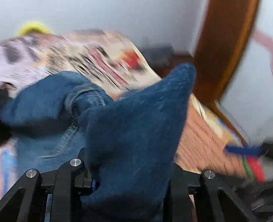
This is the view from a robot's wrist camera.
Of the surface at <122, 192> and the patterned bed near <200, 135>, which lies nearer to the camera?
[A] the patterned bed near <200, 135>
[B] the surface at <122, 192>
B
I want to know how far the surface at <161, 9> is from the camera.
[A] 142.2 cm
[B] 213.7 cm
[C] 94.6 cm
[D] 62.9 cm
A
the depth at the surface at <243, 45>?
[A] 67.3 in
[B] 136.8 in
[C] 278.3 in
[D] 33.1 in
D
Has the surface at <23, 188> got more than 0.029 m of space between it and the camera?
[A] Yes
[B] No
A
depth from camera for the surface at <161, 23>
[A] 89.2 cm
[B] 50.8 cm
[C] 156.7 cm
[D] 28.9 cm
C
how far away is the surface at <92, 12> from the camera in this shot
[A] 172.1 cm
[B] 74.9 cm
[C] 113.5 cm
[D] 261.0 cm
C
